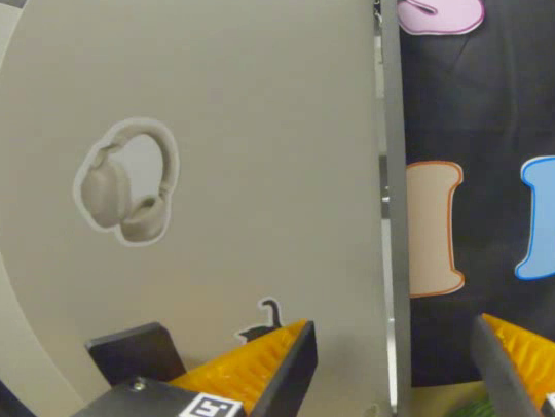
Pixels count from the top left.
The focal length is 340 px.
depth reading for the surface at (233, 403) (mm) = 82
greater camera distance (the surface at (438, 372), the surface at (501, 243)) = surface at (438, 372)
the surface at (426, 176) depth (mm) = 571
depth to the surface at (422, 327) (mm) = 653
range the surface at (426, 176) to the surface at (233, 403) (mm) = 587
